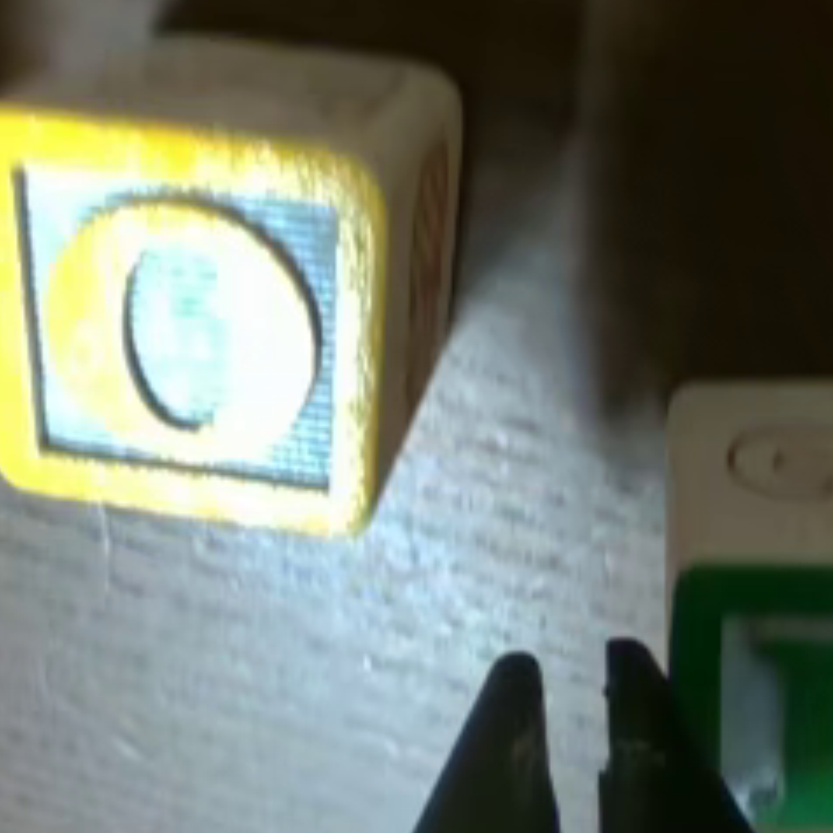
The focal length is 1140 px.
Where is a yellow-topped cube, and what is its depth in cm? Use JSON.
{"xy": [208, 187], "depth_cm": 7.5}
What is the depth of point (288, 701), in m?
0.130
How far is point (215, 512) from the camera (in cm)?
8.4
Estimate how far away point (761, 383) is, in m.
0.109
